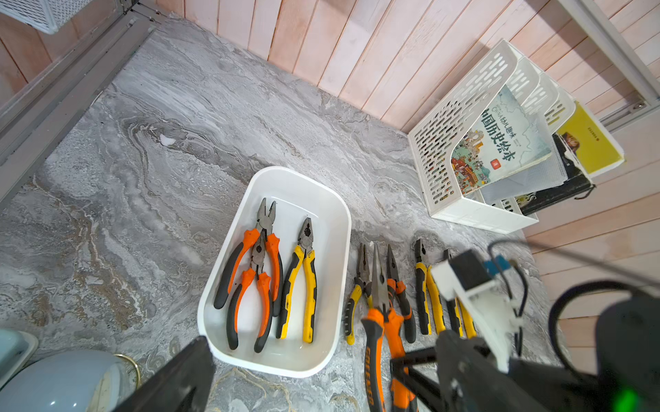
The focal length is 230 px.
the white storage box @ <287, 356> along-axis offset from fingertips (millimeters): 130
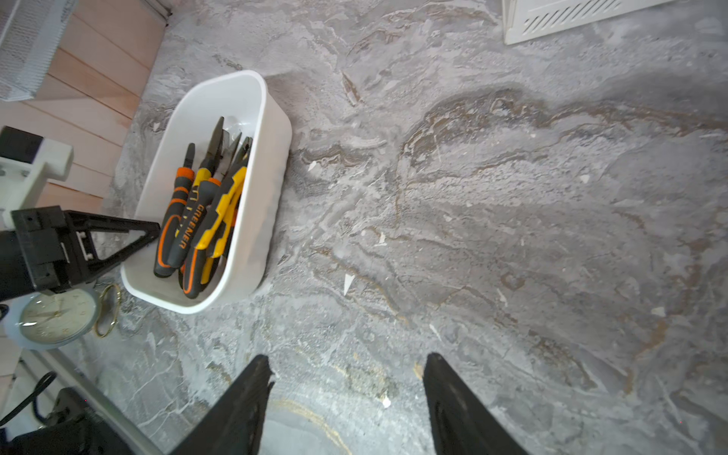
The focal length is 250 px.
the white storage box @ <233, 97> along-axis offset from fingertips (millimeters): 285
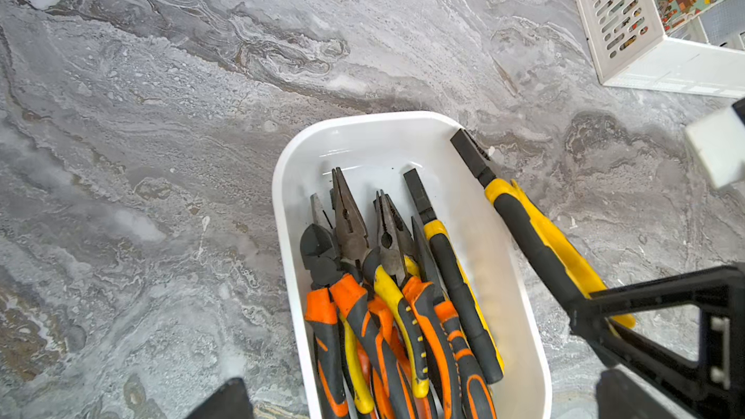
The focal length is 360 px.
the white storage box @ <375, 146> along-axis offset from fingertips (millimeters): 213
